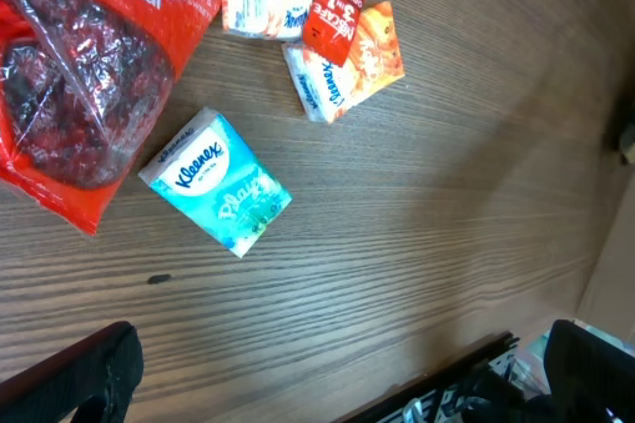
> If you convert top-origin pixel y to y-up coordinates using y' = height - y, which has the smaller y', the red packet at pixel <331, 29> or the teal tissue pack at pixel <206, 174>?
The teal tissue pack
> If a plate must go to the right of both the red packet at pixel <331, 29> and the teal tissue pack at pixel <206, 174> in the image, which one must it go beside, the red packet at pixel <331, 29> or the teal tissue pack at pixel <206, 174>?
The red packet
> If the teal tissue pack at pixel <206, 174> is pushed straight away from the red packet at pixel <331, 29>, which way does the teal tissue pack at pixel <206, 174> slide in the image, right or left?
Left
